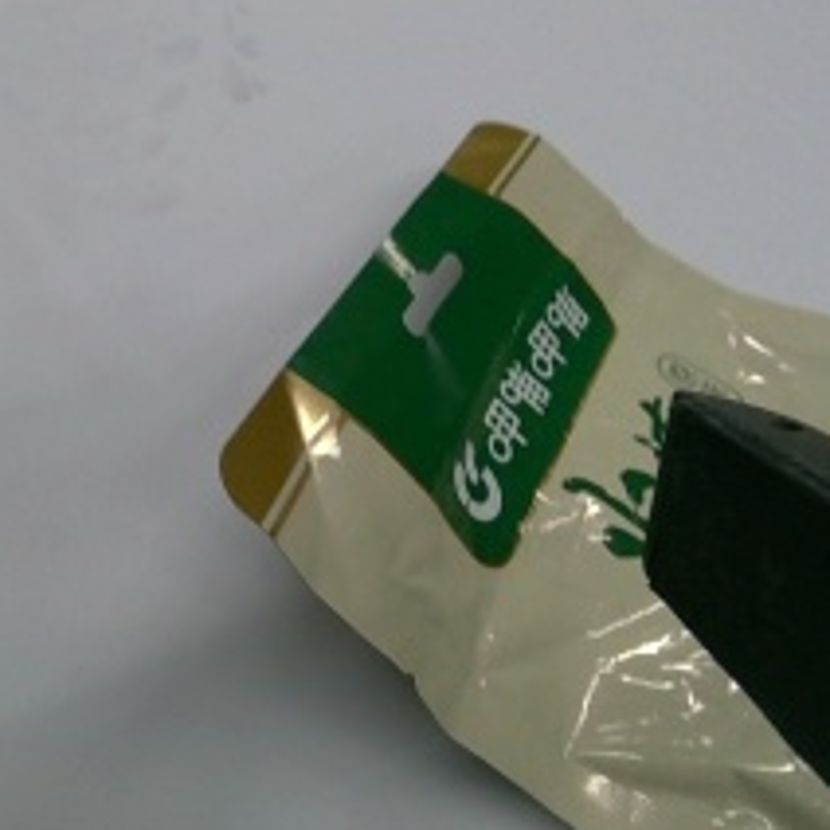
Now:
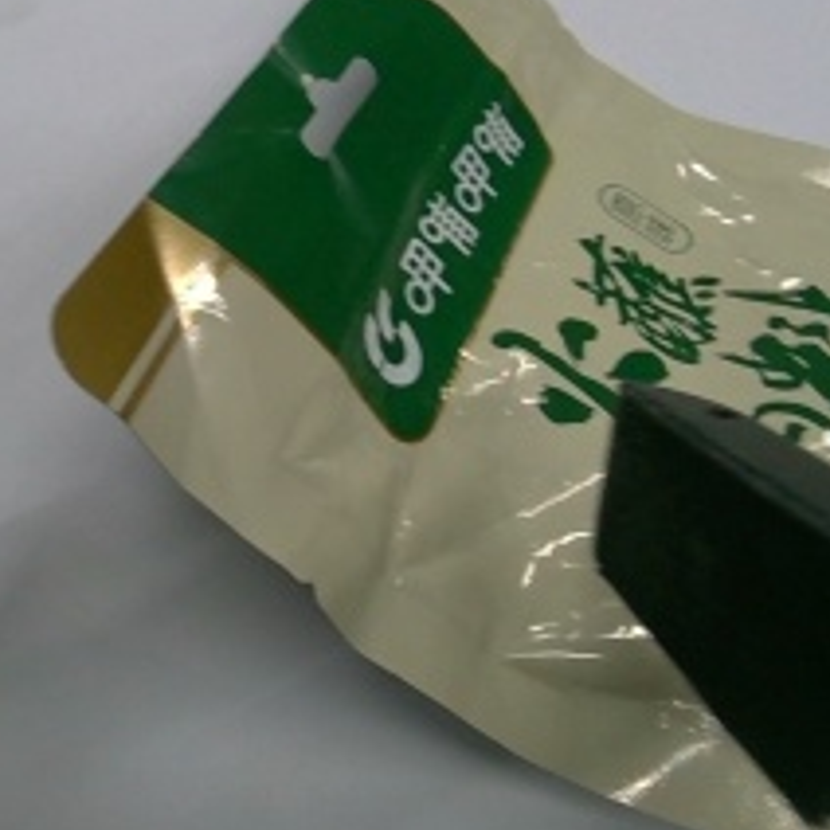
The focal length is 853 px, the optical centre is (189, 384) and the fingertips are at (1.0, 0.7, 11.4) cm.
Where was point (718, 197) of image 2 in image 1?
[766, 366]
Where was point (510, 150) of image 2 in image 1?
[578, 325]
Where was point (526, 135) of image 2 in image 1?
[592, 311]
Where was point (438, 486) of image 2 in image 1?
[516, 606]
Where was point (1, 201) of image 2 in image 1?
[157, 355]
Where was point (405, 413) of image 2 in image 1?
[487, 543]
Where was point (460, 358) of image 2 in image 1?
[535, 499]
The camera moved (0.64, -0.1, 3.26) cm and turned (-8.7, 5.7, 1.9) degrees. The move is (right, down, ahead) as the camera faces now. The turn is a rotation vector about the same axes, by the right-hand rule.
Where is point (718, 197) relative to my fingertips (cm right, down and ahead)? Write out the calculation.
Match in image 1: (766, 366)
Lens distortion: small
With the camera's turn undone = (766, 366) rotated by (8.7, -5.7, -1.9) degrees = (655, 223)
Disparity in x = 655 - 718 = -63 px
Pixels from centre = 655 - 189 = 466 px
Depth = (focal length * move right - pixels from centre * move ahead) / disparity = (853 * 0.64 - 466 * 3.26) / (-63) = (545.92 - 1519.16) / (-63) = -973.24 / (-63) = 15.4 cm
Right of the camera = (x - centre x) * depth / focal length = (718 - 189) * 15.4 / 853 = 9.6 cm
Down from the camera = (y - centre y) * depth / focal length = (197 - 384) * 15.4 / 853 = -3.4 cm
Offset = (right, down, depth) - fingertips = (9.6, -3.4, 15.4) - (1.0, 0.7, 11.4) = (8.6, -4.1, 4.0) cm
Is that point where the fingertips would close? no
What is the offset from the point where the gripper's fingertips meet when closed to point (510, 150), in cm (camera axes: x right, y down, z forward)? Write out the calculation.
Match in image 1: (578, 325)
Lens distortion: small
With the camera's turn undone = (578, 325) rotated by (8.7, -5.7, -1.9) degrees = (483, 186)
Disparity in y = 186 - 150 = 36 px
Pixels from centre = 186 - 384 = -198 px
Depth = (focal length * move down - pixels from centre * move ahead) / disparity = (853 * (-0.1) - (-198) * 3.26) / 36 = (-85.3 - (-645.48)) / 36 = 560.18 / 36 = 15.6 cm
Right of the camera = (x - centre x) * depth / focal length = (510 - 189) * 15.6 / 853 = 5.9 cm
Down from the camera = (y - centre y) * depth / focal length = (150 - 384) * 15.6 / 853 = -4.3 cm
Offset = (right, down, depth) - fingertips = (5.9, -4.3, 15.6) - (1.0, 0.7, 11.4) = (4.9, -5.0, 4.2) cm
Is that point where the fingertips would close? no
